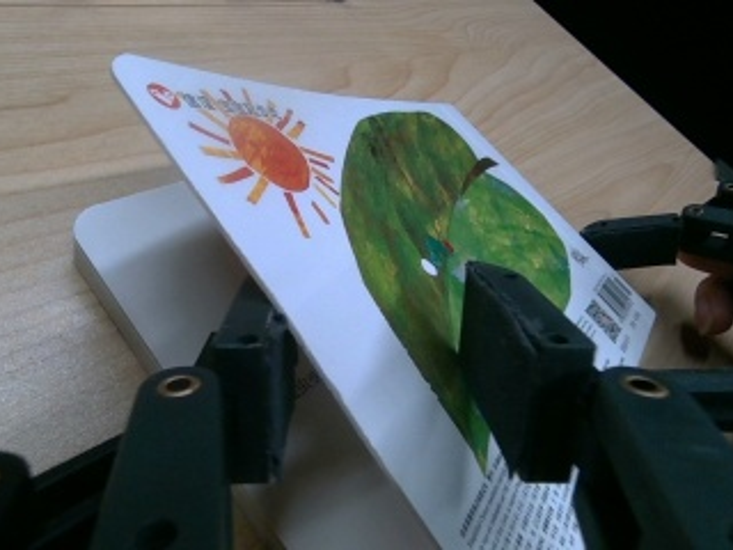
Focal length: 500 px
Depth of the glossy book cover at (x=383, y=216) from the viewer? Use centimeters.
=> 12.8 cm
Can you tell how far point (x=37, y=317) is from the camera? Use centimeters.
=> 11.1 cm
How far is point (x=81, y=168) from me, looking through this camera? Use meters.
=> 0.139 m
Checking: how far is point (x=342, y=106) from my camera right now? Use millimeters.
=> 162 mm
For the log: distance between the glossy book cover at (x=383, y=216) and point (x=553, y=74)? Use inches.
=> 12.7 in
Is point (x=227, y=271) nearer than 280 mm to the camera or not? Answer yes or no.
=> Yes
